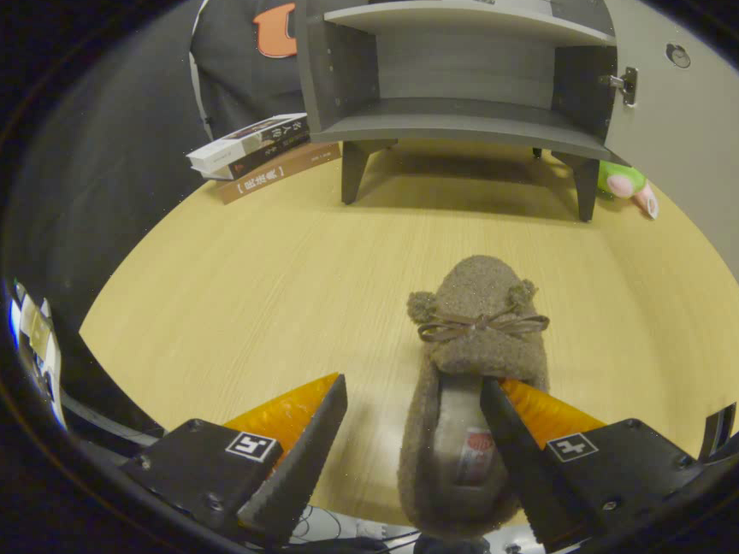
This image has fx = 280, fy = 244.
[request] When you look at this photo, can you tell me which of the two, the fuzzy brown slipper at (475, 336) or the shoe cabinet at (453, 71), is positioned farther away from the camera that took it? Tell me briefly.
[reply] My answer is the shoe cabinet.
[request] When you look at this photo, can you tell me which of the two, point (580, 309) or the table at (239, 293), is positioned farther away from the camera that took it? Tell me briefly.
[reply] My answer is the table at (239, 293).
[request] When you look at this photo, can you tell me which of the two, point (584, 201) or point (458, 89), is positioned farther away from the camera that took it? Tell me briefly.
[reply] My answer is point (458, 89).
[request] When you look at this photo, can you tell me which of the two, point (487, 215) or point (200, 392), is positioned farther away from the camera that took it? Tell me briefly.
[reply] My answer is point (487, 215).
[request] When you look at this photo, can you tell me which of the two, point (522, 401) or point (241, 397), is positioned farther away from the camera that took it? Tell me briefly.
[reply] My answer is point (241, 397).
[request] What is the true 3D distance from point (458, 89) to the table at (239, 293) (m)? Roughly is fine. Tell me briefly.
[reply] About 0.52 m apart.
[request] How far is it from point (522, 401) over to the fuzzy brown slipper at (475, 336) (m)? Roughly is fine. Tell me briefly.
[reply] Around 0.04 m, point to point.
